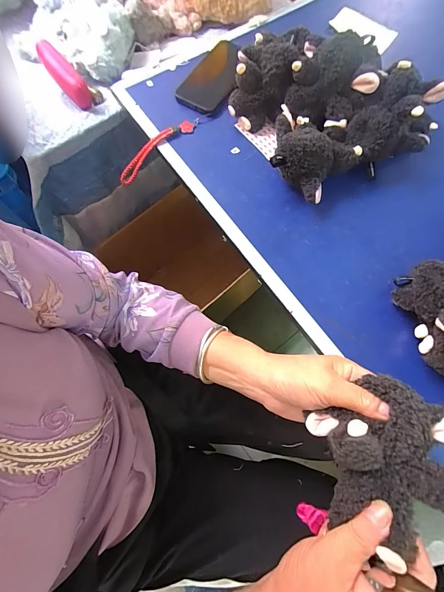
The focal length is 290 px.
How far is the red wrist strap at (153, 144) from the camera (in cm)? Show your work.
Edge pixels: (120, 181), (196, 119)
Real size ≈ 16.4 cm
Apparent size = √((196 - 120)² + (181 - 119)²) = 98 px
Depth = focal length × real size / apparent size = 290 × 16.4 / 98 = 48.5 cm
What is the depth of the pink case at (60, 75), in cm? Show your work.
Edge pixels: (38, 42), (91, 107)
Real size ≈ 14.9 cm
Apparent size = √((91 - 38)² + (107 - 42)²) = 84 px
Depth = focal length × real size / apparent size = 290 × 14.9 / 84 = 51.4 cm
